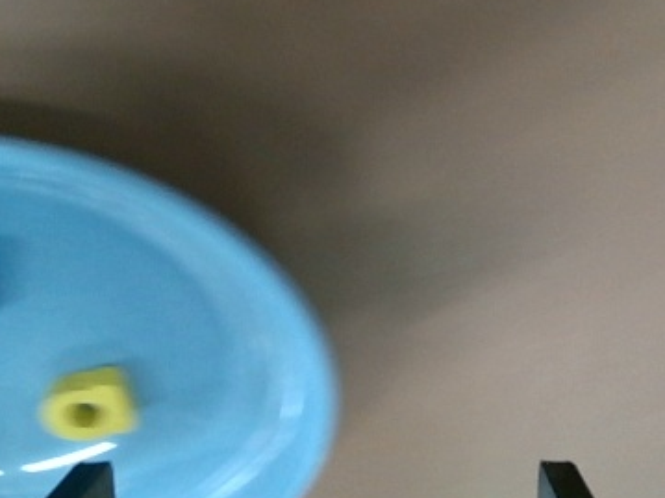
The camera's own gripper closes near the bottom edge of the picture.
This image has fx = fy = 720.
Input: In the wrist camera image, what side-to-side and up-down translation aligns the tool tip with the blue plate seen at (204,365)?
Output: Go 43 millimetres left and 7 millimetres up.
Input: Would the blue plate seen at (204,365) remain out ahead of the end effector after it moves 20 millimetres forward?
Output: yes
